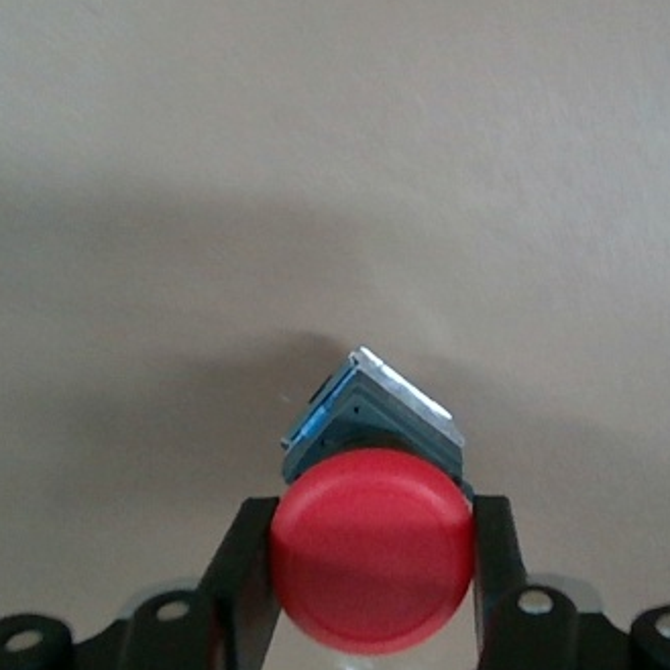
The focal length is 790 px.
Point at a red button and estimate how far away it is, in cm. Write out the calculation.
Pixel: (371, 532)
Endpoints: (371, 451), (371, 652)
Span in pixels = 652 - 451 = 201 px
Actual span ~ 3.9 cm
Distance from the camera = focal length * actual span / span in pixels = 790 * 3.9 / 201 = 15.3 cm
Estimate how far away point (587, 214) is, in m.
0.246
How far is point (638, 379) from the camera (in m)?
0.252
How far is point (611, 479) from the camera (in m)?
0.255
